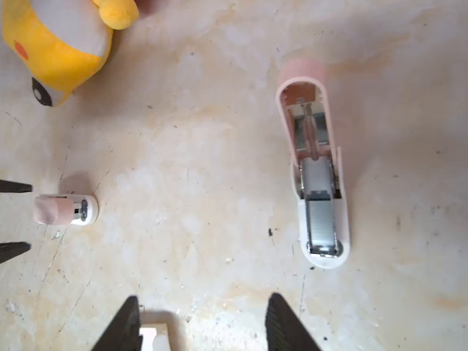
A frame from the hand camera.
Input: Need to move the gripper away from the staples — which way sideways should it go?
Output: Left
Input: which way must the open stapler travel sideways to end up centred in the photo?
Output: Left
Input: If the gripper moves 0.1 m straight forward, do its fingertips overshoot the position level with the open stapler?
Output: Yes
